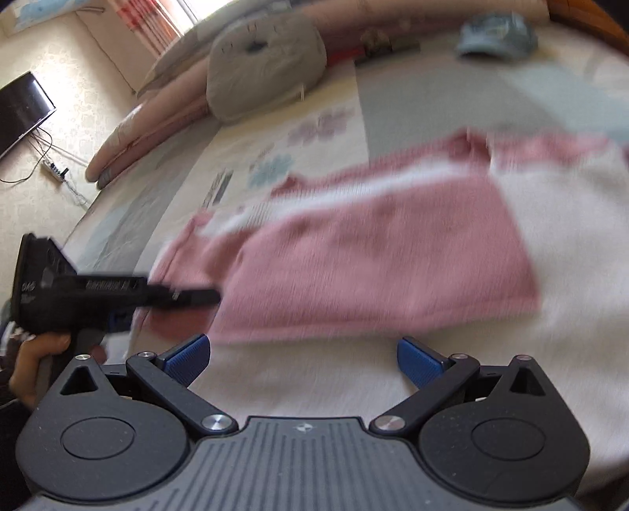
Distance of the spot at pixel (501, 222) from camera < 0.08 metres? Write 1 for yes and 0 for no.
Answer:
0
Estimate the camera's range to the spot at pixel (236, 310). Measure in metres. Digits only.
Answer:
0.203
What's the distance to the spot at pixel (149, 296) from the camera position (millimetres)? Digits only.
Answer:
190
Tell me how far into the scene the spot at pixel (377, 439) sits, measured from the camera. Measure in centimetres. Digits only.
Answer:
5.2
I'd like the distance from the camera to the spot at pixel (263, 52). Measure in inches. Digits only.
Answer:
21.0
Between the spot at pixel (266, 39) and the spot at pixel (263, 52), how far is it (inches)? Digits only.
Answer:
1.9
